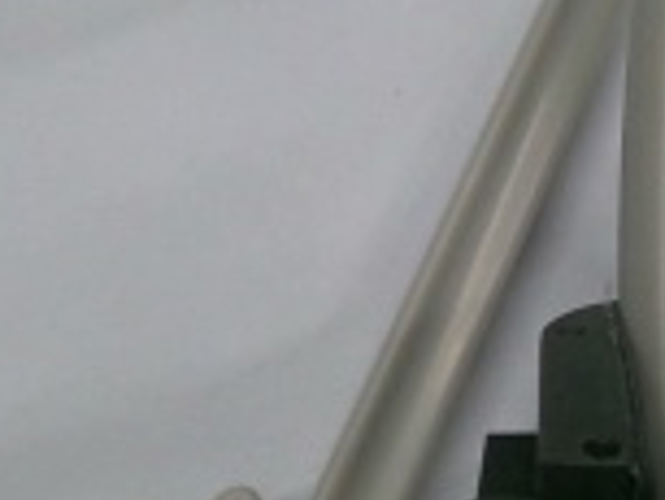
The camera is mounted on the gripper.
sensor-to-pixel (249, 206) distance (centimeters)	13.0
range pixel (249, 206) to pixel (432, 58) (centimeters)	3.3
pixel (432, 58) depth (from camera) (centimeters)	13.7
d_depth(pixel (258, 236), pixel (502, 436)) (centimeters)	4.0
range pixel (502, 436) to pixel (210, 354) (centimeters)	4.6
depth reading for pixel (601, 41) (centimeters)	11.9
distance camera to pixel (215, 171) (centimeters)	13.2
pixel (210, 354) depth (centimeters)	12.3
